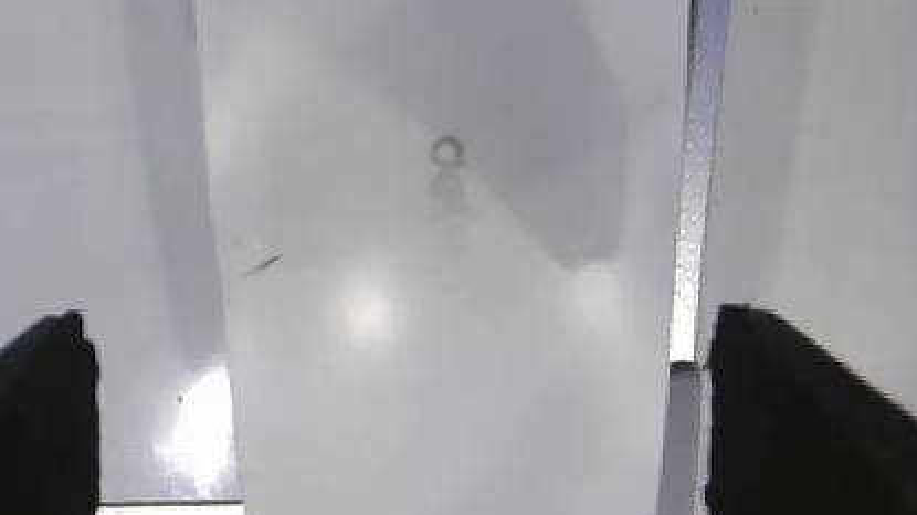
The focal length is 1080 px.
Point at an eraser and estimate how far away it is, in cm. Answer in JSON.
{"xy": [440, 116], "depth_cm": 13.6}
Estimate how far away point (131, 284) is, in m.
0.179
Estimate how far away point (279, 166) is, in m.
0.138
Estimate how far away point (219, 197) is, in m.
0.139
